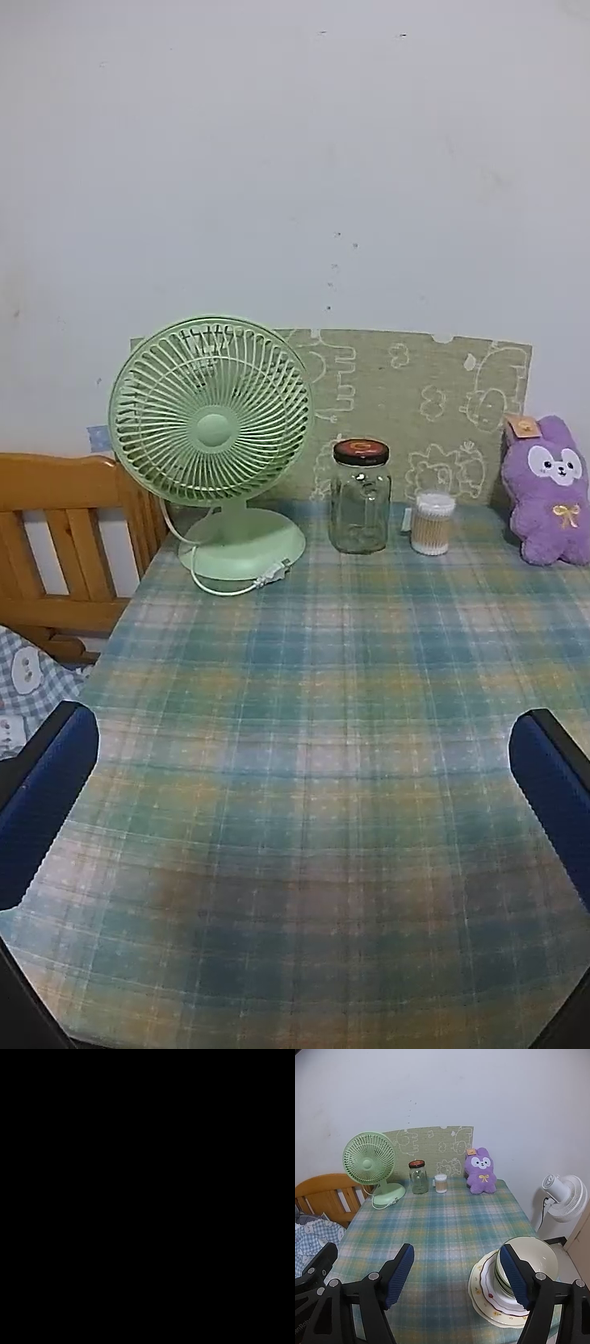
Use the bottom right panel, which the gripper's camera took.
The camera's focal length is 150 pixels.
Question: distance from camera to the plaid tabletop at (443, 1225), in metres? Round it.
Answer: Approx. 0.50 m.

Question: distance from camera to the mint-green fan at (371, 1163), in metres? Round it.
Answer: Approx. 0.44 m.

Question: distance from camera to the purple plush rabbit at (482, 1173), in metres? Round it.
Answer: Approx. 0.63 m.

